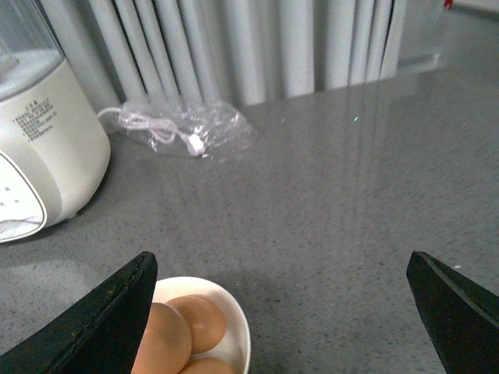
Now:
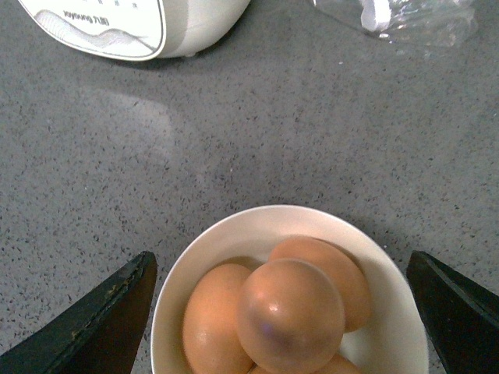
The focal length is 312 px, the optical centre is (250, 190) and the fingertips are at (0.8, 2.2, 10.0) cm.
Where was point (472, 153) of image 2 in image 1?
[275, 205]
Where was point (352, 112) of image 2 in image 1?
[197, 210]
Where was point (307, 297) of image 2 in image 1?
[165, 325]
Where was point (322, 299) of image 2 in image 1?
[174, 324]
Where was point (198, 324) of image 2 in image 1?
out of view
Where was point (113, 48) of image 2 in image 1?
[5, 234]
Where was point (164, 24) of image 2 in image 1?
[42, 204]
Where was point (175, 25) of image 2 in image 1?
[51, 202]
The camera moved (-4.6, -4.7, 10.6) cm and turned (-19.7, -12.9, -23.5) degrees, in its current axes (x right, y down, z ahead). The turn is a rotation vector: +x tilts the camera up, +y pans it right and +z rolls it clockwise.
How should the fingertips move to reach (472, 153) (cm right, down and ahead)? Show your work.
In image 1: (275, 205)
Lens distortion: small
With the camera's turn undone = (275, 205) rotated by (19.7, 12.9, 23.5) degrees = (363, 121)
Shift in x = 363 - 472 = -109 px
Pixels from centre = 363 - 250 = 113 px
Depth = (focal length · move right - pixels from centre · move ahead) / shift = (312 · (-4.6) - 113 · 10.6) / (-109) = (-1435.2 - 1197.8) / (-109) = -2633 / (-109) = 24.2 cm
Right of the camera ≈ 17.5 cm
Down from the camera ≈ -3.0 cm
Offset = (right, down, depth) - fingertips = (17.5, -3.0, 24.2) - (0.8, 2.2, 10.0) = (16.7, -5.2, 14.2) cm
Between the fingers? no
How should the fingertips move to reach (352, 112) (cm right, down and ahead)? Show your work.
In image 1: (197, 210)
Lens distortion: small
With the camera's turn undone = (197, 210) rotated by (19.7, 12.9, 23.5) degrees = (285, 94)
Shift in x = 285 - 352 = -67 px
Pixels from centre = 285 - 250 = 35 px
Depth = (focal length · move right - pixels from centre · move ahead) / shift = (312 · (-4.6) - 35 · 10.6) / (-67) = (-1435.2 - 371) / (-67) = -1806.2 / (-67) = 27.0 cm
Right of the camera = (x - centre x) · depth / focal length = (352 - 250) · 27.0 / 312 = 8.8 cm
Down from the camera = (y - centre y) · depth / focal length = (112 - 190) · 27.0 / 312 = -6.8 cm
Offset = (right, down, depth) - fingertips = (8.8, -6.8, 27.0) - (0.8, 2.2, 10.0) = (8.0, -9.0, 17.0) cm
Between the fingers? no
